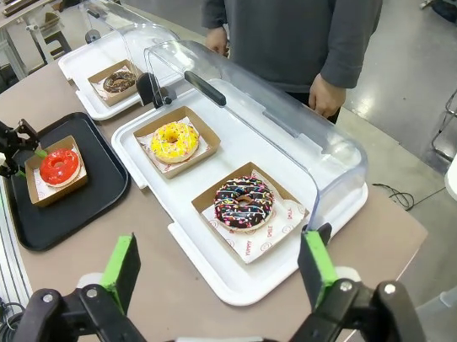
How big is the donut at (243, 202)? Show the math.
True size ~ 9.1 cm
Edges: (214, 203), (272, 203)
Apparent size = 272 - 214 = 58 px
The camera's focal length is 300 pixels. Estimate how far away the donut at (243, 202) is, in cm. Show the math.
Depth = focal length * true size / apparent size = 300 * 9.1 / 58 = 47.1 cm
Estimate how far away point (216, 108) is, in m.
0.68
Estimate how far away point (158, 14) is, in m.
3.11
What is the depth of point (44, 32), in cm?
251.2
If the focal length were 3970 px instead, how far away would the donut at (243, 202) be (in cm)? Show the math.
Depth = focal length * true size / apparent size = 3970 * 9.1 / 58 = 622.9 cm
